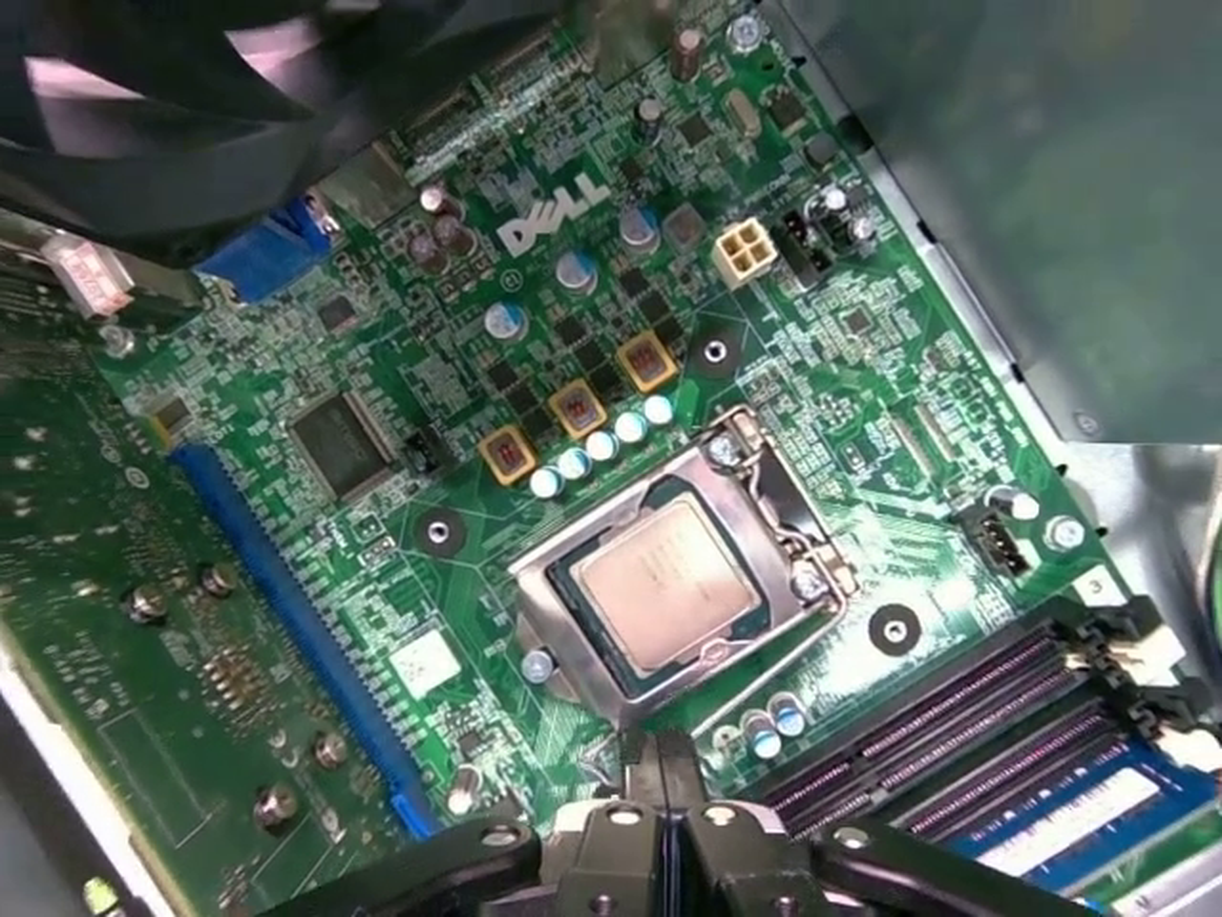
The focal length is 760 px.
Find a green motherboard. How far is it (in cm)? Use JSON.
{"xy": [197, 711], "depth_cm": 12.6}
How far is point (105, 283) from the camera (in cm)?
14.9
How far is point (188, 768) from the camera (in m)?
0.117
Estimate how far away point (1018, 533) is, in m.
0.170
